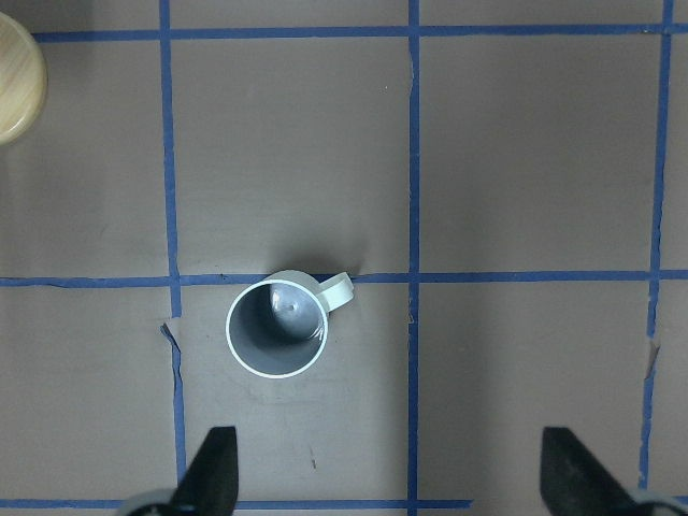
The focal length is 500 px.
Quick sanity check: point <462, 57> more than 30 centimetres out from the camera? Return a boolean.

true

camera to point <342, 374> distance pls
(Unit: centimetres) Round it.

about 51 centimetres

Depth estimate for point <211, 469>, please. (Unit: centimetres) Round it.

about 12 centimetres

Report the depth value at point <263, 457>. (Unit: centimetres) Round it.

about 52 centimetres

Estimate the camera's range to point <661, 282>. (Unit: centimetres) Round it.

about 50 centimetres

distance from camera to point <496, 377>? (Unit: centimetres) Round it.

about 51 centimetres

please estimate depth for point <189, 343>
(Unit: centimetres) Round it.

about 51 centimetres

